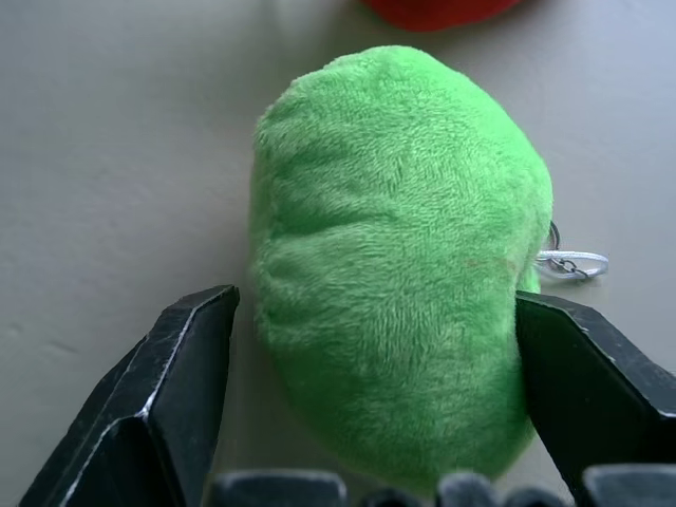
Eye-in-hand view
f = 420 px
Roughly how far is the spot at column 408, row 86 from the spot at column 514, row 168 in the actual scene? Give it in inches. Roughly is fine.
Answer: 1 inch
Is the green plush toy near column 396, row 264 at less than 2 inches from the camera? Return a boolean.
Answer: false
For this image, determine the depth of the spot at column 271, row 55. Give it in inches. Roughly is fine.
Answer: 6 inches
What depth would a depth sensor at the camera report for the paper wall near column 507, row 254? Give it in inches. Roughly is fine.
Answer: I can't see the paper wall here.
